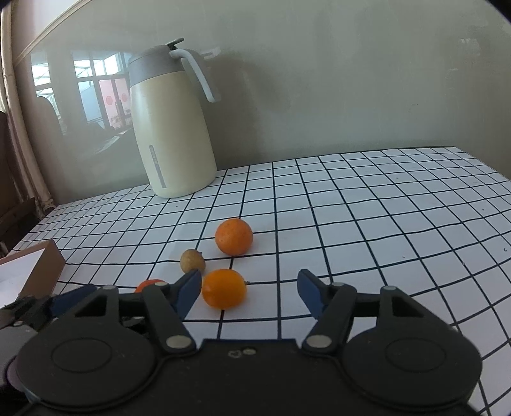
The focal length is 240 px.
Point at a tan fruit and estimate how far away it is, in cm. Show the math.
Location: (192, 261)
Opposite edges: (179, 260), (205, 262)
Size in pixels = sqrt((205 - 179)**2 + (262 - 260)**2) = 26 px
Real size ~ 2.6 cm
Distance from the camera = focal length * real size / size in pixels = 240 * 2.6 / 26 = 24.0 cm
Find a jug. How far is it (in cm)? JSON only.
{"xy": [172, 128], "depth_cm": 35.6}
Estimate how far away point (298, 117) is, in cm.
45.8
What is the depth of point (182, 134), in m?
0.37
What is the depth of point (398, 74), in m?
0.38
